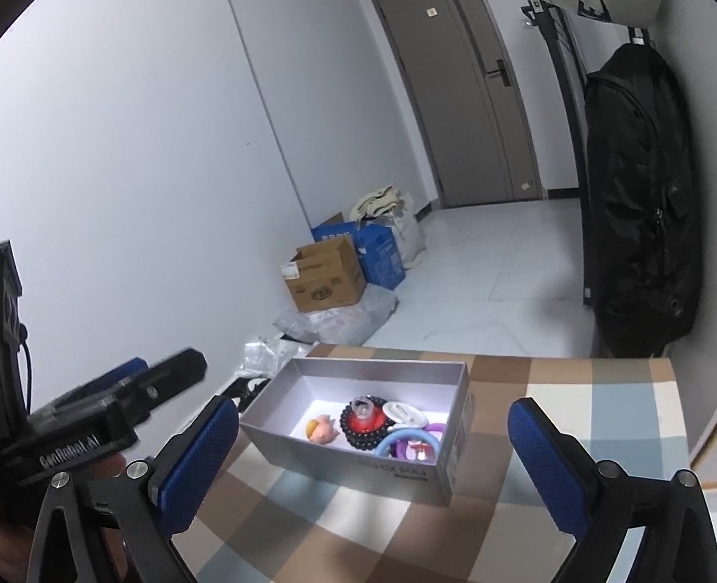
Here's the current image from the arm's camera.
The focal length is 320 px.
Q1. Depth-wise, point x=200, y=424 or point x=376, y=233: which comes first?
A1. Point x=200, y=424.

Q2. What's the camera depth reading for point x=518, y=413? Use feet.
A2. 0.3 ft.

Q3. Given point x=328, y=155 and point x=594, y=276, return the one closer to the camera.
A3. Point x=594, y=276.

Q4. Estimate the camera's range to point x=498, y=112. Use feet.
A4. 6.2 ft.

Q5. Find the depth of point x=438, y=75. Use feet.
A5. 6.5 ft.

